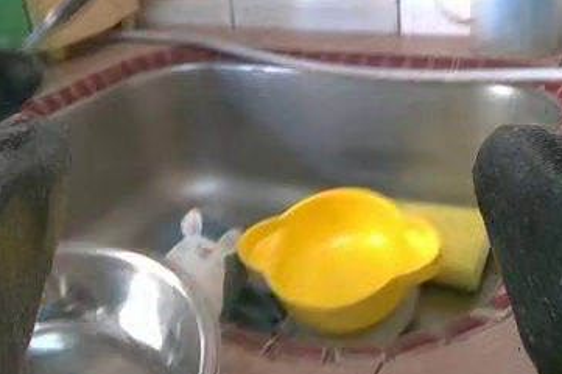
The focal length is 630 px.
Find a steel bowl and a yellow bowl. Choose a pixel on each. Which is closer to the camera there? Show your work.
Steel bowl: at (125, 345), depth ≈ 23.8 cm
Yellow bowl: at (343, 254), depth ≈ 47.5 cm
Depths: 23.8 < 47.5
Answer: steel bowl
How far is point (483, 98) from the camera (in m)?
0.48
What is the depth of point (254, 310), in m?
0.46
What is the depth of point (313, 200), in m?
0.49
